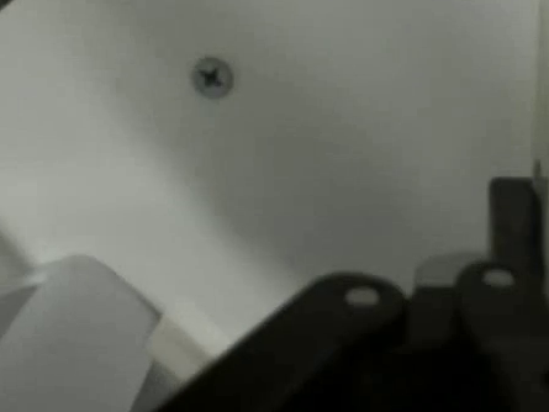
Comparing how far point (322, 363) and point (164, 230) are from the camera, the farther is point (164, 230).
The depth of point (490, 4) is 16.3 cm.
Between point (275, 144) and point (532, 227), the one lying at greater depth is point (275, 144).
